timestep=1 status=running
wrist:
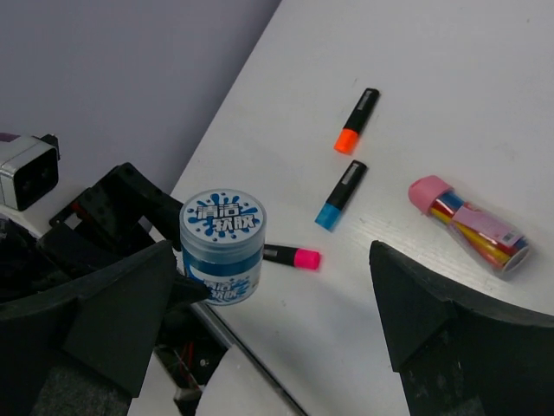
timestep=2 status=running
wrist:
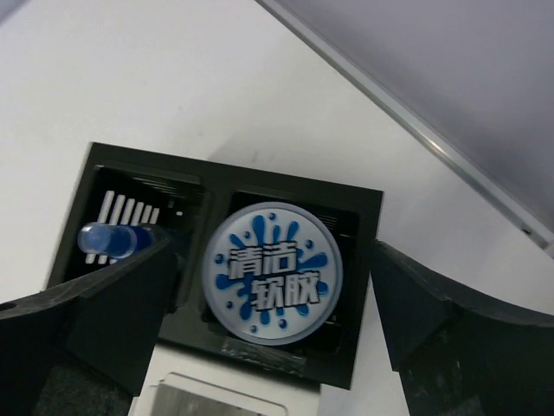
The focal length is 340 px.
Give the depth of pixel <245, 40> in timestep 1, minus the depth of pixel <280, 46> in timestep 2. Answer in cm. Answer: 40.5
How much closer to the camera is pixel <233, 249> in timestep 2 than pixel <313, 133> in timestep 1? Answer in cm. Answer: 39.4
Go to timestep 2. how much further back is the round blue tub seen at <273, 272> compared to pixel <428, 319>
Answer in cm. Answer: 6.3
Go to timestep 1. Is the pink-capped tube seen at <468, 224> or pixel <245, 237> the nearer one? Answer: pixel <245, 237>
